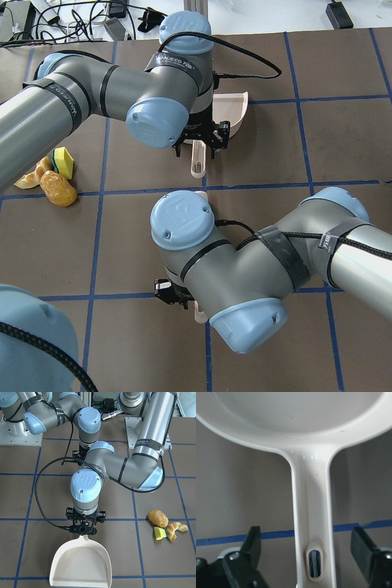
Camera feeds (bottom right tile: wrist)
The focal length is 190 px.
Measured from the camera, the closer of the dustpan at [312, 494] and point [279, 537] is the dustpan at [312, 494].
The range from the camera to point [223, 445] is 208 millimeters.
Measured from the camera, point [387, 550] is 108 millimeters away.
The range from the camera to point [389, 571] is 97 millimeters.
